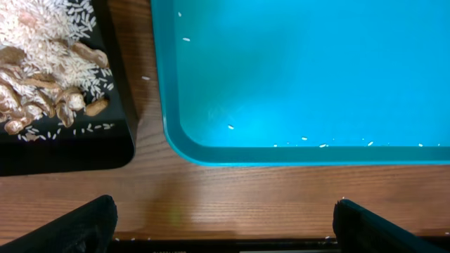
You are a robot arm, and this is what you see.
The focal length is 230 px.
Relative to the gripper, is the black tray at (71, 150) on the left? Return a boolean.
true
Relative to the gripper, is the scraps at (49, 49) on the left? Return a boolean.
true
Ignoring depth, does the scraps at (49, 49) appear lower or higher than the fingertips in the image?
higher
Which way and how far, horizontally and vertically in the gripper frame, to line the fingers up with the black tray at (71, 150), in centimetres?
left 15.3 cm and down 4.8 cm
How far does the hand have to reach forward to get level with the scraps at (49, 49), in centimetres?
11.1 cm
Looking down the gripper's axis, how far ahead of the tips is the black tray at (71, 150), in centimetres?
12.0 cm
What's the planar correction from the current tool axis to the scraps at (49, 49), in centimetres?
left 13.5 cm and up 4.9 cm
